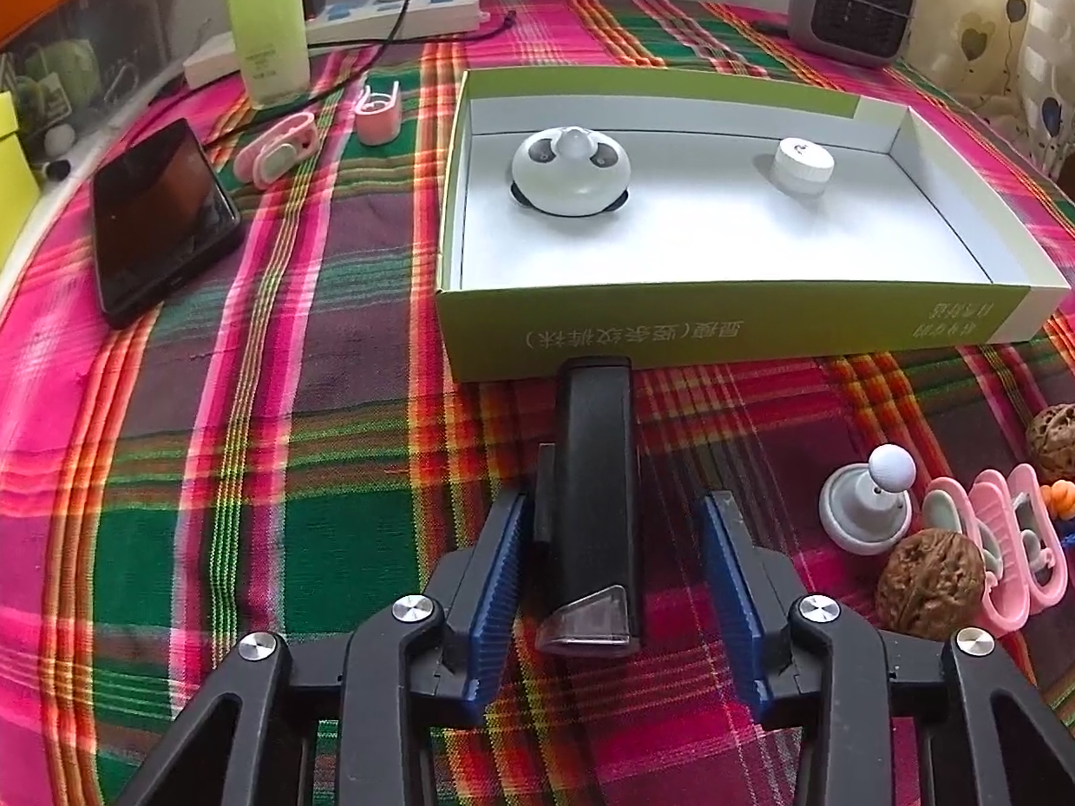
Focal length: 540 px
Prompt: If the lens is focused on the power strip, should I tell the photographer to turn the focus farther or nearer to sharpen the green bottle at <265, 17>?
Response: nearer

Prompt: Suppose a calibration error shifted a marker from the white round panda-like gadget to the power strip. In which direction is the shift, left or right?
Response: left

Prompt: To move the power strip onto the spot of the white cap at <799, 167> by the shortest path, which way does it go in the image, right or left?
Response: right

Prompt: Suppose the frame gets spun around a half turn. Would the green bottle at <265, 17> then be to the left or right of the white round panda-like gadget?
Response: right

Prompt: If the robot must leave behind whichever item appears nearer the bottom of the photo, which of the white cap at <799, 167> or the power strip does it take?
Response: the power strip

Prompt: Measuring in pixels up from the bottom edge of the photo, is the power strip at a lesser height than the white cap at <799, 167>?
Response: no

